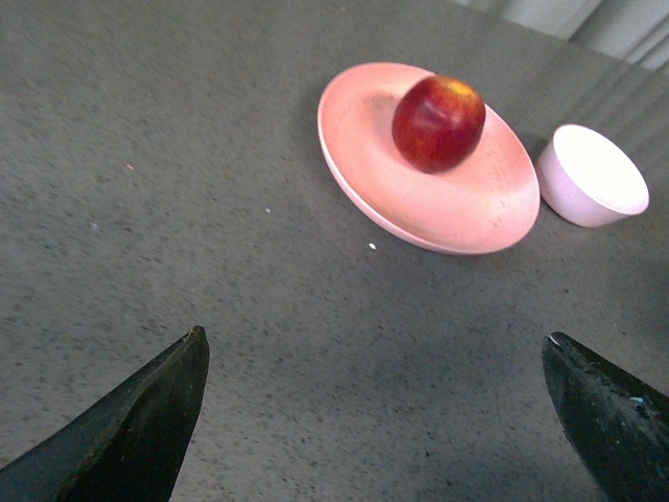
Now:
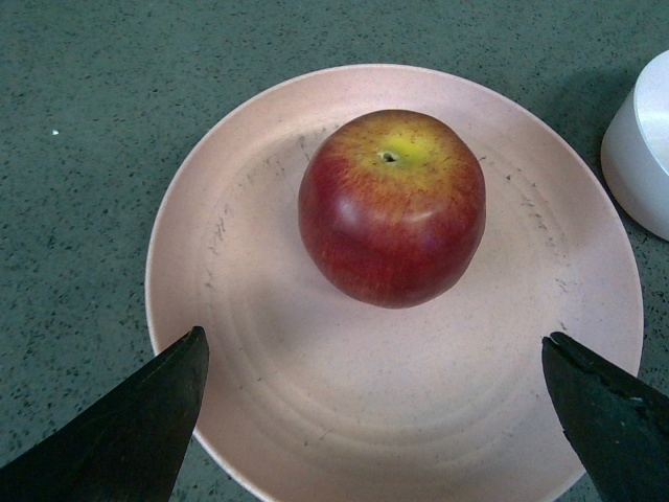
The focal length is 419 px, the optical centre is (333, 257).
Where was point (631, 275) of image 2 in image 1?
[536, 199]
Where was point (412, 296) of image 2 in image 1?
[442, 153]
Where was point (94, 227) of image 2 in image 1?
[278, 88]
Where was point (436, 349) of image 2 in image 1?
[437, 203]
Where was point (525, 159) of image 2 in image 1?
[498, 147]
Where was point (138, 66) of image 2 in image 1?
[309, 32]
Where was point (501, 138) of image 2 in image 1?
[489, 134]
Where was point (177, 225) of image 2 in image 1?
[331, 97]
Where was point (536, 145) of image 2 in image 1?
[505, 141]
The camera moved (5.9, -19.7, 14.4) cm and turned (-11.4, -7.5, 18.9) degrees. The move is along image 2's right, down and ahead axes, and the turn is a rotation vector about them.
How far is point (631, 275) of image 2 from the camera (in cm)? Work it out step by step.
Match in image 1: (536, 199)
Lens distortion: small
Corrected for the turn = (536, 199) rotated by (11.4, 7.5, -18.9) degrees = (575, 20)
Disparity in y = 20 - 275 = -255 px
Pixels from centre = 20 - 257 = -237 px
Depth = (focal length · move down - pixels from centre · move ahead) / disparity = (419 · (-19.7) - (-237) · 14.4) / (-255) = (-8254.3 - (-3412.8)) / (-255) = -4841.5 / (-255) = 19.0 cm
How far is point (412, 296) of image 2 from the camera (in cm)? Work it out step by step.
Match in image 1: (442, 153)
Lens distortion: small
Corrected for the turn = (442, 153) rotated by (11.4, 7.5, -18.9) degrees = (454, 9)
Disparity in y = 9 - 296 = -287 px
Pixels from centre = 9 - 257 = -248 px
Depth = (focal length · move down - pixels from centre · move ahead) / disparity = (419 · (-19.7) - (-248) · 14.4) / (-287) = (-8254.3 - (-3571.2)) / (-287) = -4683.1 / (-287) = 16.3 cm
